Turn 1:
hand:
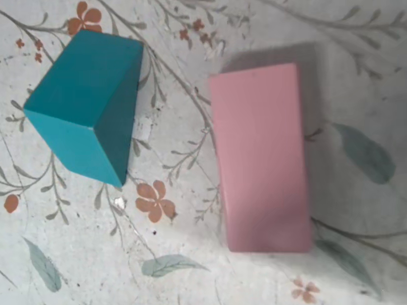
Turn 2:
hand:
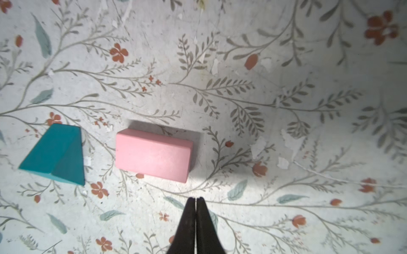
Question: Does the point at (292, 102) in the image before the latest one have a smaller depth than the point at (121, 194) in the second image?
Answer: Yes.

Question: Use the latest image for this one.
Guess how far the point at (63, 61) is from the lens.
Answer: 12.0 cm.

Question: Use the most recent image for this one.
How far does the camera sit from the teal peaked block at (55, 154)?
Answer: 11.8 cm.

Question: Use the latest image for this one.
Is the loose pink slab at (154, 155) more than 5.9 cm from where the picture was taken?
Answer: Yes.

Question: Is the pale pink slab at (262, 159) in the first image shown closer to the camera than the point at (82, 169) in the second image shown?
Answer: Yes.

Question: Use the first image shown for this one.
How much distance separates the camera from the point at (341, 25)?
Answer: 11.2 cm.

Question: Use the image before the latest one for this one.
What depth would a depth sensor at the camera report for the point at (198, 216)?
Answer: 14.1 cm.

